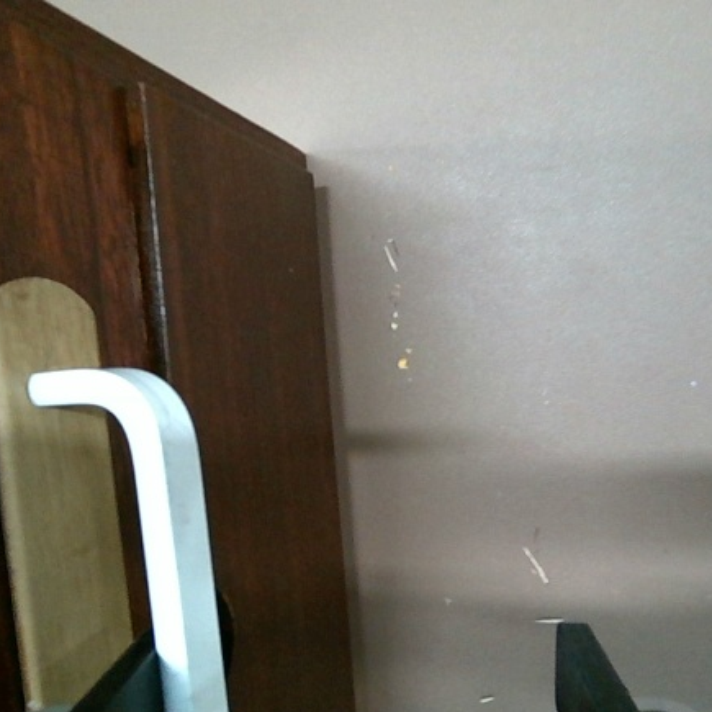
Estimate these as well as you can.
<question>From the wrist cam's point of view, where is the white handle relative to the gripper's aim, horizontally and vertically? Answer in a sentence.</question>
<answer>The offset is 4.2 centimeters to the left and 6.3 centimeters up.</answer>
